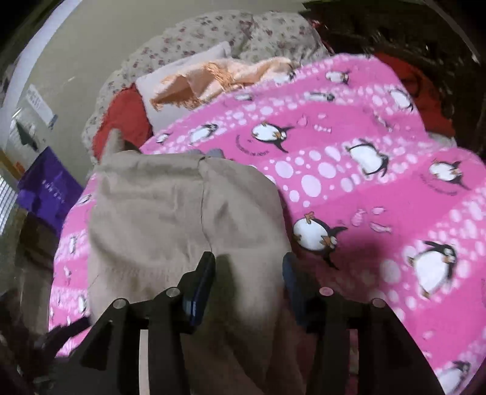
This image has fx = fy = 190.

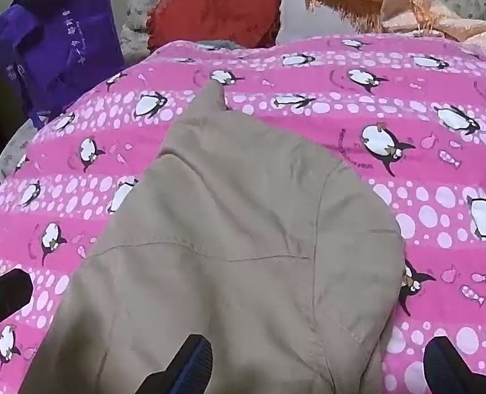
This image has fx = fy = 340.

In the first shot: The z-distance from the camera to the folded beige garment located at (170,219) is 6 inches.
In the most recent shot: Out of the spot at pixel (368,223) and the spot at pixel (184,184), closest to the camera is the spot at pixel (368,223).
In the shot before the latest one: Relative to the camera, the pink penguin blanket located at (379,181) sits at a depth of 6 inches.
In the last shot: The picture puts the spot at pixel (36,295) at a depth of 12 inches.
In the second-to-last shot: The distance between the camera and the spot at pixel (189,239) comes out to 6 inches.
